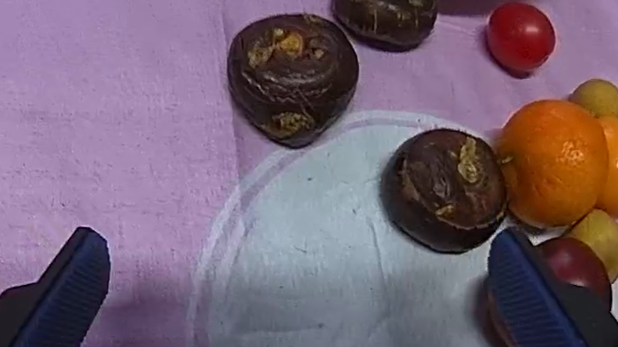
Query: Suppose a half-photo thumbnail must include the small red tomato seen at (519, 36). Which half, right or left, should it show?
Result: right
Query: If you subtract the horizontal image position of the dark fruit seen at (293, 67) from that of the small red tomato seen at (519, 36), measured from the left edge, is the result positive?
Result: yes
